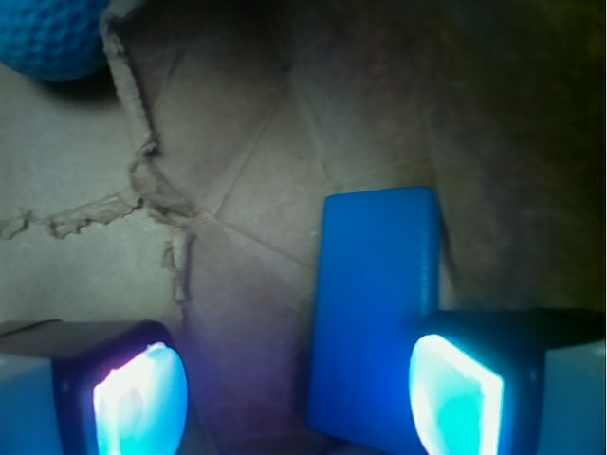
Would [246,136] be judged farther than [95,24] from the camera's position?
Yes

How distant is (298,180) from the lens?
0.345ft

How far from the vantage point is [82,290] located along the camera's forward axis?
0.091 metres

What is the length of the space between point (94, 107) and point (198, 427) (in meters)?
0.108

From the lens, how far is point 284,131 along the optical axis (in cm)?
10.8

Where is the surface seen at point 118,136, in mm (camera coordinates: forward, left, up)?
(102, 57, 31)

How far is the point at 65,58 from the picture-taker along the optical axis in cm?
8.1

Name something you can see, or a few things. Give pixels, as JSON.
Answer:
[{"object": "blue block", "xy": [376, 322]}]

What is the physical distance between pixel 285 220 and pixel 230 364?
0.154 ft

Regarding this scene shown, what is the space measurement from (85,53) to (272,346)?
10.0cm

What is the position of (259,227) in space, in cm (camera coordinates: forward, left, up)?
(10.0, 0.9, 0.1)

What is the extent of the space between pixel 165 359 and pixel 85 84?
0.310 feet

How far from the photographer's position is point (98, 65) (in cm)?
9.0

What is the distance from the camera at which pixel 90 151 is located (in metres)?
0.099

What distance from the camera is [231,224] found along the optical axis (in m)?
0.100

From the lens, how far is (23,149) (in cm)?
9.3
